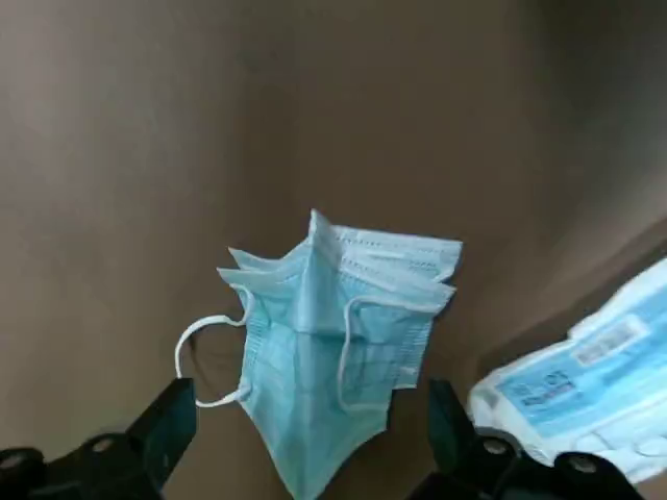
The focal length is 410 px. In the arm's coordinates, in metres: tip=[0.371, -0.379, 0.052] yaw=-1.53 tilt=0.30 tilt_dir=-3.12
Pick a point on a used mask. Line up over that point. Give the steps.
Used mask: pixel (330, 330)
Going straight down, the gripper lands at: (319, 330)
Offset right in the image ≈ 0.005 m
Offset up in the image ≈ -0.002 m
Image right, in the arm's axes = (cos(yaw), sin(yaw)) = (cos(-1.53), sin(-1.53)) = (0.041, -0.999)
Image up, in the arm's axes = (-sin(yaw), cos(yaw)) = (0.999, 0.041)
Move = offset right · image right + offset up · image up = 0.005 · (0.041, -0.999) + (-0.002) · (0.999, 0.041) = (-0.002, -0.005) m
New position = tip + move = (0.371, -0.379) + (-0.002, -0.005) = (0.369, -0.384) m
Distance to move = √((-0.002)² + (-0.005)²) = 0.005 m
Lined up before moving (within 0.02 m)? 0.005 < 0.02, so yes
